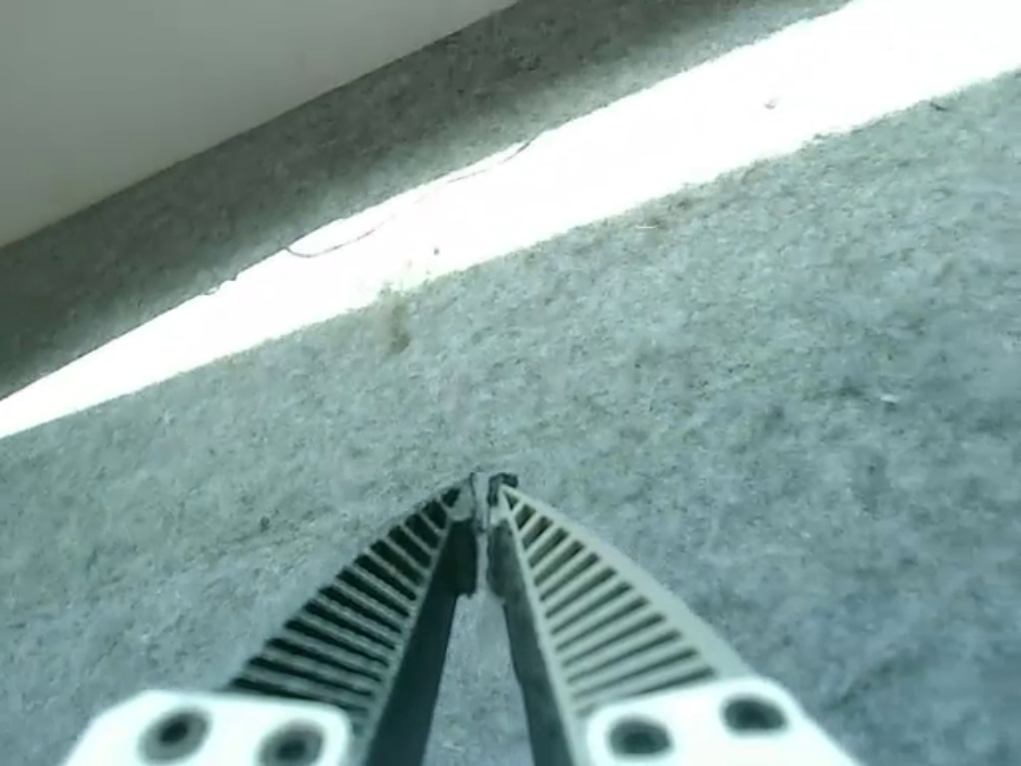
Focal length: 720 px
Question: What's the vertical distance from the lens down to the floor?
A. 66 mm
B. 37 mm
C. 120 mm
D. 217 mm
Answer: D. 217 mm

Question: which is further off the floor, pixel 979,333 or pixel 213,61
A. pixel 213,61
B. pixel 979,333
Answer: A. pixel 213,61

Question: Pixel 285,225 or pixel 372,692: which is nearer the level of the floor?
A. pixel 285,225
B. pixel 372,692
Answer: A. pixel 285,225

